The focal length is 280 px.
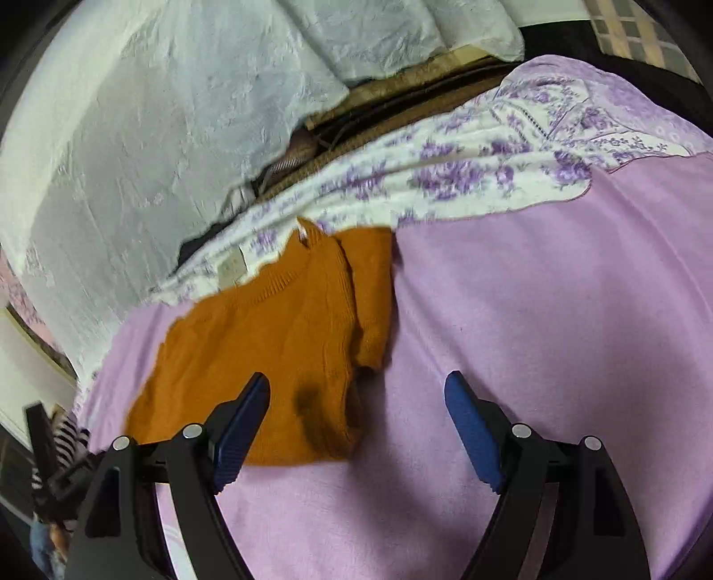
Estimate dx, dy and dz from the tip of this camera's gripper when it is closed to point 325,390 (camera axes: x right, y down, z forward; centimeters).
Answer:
(-1.9, 0.8, 0.9)

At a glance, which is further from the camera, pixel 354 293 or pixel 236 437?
pixel 354 293

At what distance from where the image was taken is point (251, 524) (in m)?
0.104

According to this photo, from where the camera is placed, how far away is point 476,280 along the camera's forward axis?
0.486 ft

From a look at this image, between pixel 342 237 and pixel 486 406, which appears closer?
pixel 486 406

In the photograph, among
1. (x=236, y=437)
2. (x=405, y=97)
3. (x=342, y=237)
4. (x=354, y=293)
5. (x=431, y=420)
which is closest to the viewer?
(x=236, y=437)

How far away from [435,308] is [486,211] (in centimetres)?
9.7

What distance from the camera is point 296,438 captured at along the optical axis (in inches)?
5.15

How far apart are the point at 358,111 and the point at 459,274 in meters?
0.462

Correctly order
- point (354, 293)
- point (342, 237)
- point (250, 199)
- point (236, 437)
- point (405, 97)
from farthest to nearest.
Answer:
point (250, 199) > point (405, 97) > point (342, 237) > point (354, 293) > point (236, 437)

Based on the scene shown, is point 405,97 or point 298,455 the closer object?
point 298,455

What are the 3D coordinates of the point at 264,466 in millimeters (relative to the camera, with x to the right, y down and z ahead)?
(-53, 91, 128)

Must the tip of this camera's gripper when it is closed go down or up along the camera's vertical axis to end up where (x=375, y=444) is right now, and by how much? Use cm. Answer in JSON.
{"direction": "down", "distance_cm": 2.8}

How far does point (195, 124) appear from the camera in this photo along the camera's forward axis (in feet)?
1.350

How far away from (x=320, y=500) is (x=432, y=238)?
0.177m

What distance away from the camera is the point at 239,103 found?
0.393m

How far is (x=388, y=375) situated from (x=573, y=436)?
0.311 ft

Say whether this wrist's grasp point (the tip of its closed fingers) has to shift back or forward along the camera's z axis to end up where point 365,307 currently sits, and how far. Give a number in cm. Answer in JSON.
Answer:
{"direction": "forward", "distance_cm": 3.1}

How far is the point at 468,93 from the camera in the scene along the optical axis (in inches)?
15.85

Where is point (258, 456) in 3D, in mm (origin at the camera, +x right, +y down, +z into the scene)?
(-58, 88, 134)

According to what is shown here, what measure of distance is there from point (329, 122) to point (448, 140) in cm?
32.7

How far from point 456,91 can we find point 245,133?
43.2 cm

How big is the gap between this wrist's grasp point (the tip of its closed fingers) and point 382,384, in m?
0.014

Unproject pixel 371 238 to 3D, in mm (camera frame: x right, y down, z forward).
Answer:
(9, -47, 191)

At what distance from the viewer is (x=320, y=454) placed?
0.119 meters

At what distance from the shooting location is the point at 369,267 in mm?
177

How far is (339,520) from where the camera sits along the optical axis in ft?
0.311
